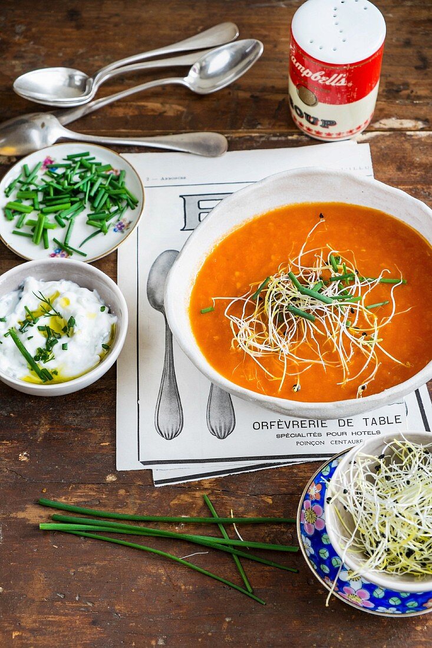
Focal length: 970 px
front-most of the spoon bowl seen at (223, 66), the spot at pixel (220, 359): spot at pixel (220, 359)
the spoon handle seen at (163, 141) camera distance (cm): 72.8
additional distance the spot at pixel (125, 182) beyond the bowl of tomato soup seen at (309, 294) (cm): 9.4
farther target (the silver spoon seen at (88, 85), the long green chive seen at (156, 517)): silver spoon
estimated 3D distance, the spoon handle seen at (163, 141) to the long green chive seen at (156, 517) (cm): 28.4
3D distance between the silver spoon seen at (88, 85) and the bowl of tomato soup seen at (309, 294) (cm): 26.3
